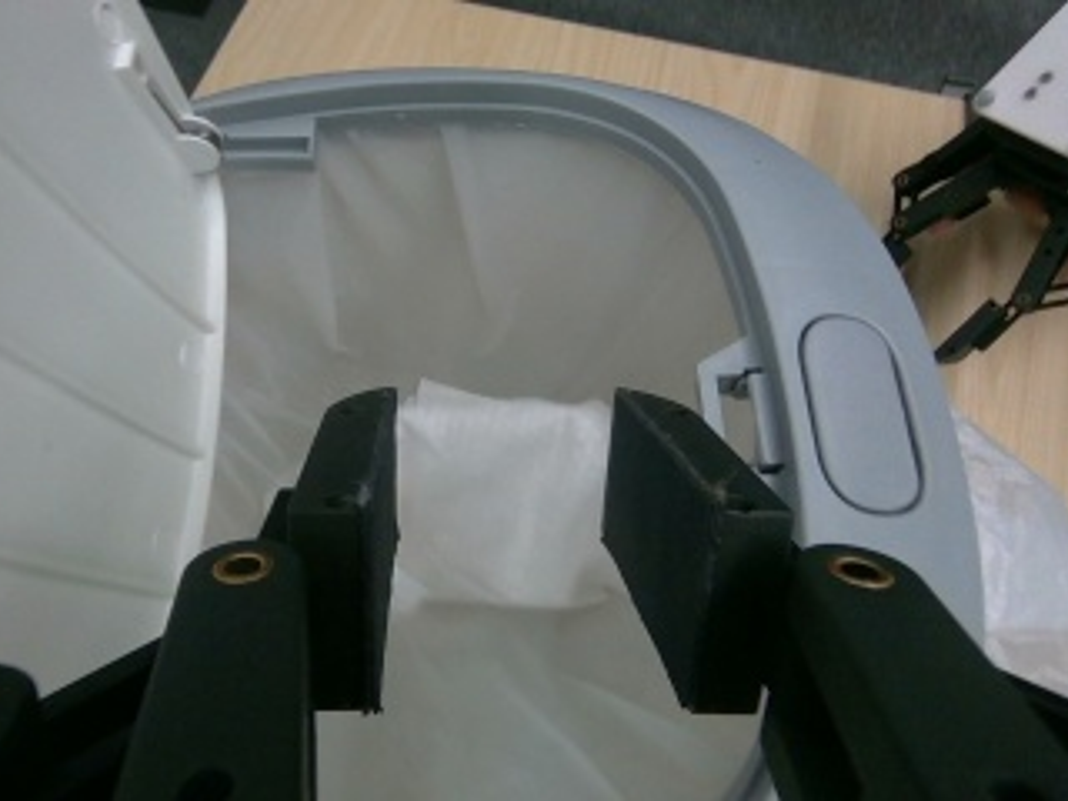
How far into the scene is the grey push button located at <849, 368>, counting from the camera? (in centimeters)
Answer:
14.5 centimeters
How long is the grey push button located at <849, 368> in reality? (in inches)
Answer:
1.6 inches
